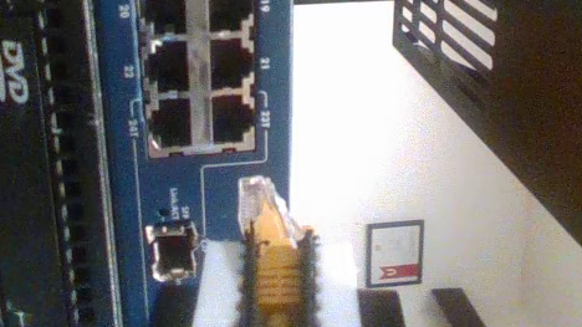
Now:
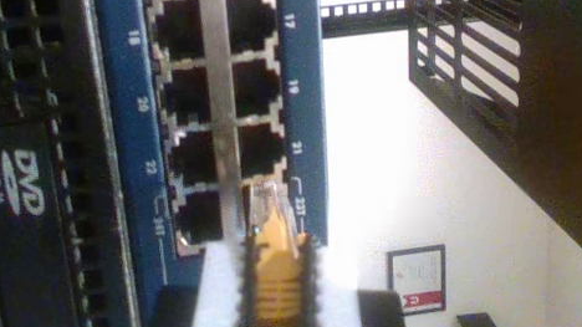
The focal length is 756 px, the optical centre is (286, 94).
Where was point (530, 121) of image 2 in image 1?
[507, 87]
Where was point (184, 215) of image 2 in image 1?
[156, 120]
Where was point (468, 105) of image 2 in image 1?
[449, 71]
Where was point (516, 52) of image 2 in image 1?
[494, 17]
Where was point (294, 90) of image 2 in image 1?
[265, 8]
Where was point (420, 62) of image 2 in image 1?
[405, 28]
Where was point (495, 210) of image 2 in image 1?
[475, 190]
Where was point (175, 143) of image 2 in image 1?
[152, 51]
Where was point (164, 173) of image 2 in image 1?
[140, 78]
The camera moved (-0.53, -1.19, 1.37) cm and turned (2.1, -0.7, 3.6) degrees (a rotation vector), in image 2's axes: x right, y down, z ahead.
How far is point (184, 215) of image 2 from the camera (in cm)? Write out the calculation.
Match in image 1: (156, 120)
Lens distortion: small
Corrected for the turn = (156, 120) rotated by (-2.1, 0.7, -3.6) degrees = (168, 156)
Shift in y = 156 - 215 = -59 px
Pixels from centre = 156 - 94 = 62 px
Depth = (focal length · move down - pixels from centre · move ahead) / shift = (756 · (-1.19) - 62 · 1.37) / (-59) = (-899.64 - 84.94) / (-59) = -984.58 / (-59) = 16.7 cm
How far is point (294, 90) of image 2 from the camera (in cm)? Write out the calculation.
Match in image 1: (265, 8)
Lens distortion: small
Corrected for the turn = (265, 8) rotated by (-2.1, 0.7, -3.6) degrees = (270, 37)
Shift in y = 37 - 90 = -53 px
Pixels from centre = 37 - 94 = -57 px
Depth = (focal length · move down - pixels from centre · move ahead) / shift = (756 · (-1.19) - (-57) · 1.37) / (-53) = (-899.64 - (-78.09)) / (-53) = -821.55 / (-53) = 15.5 cm
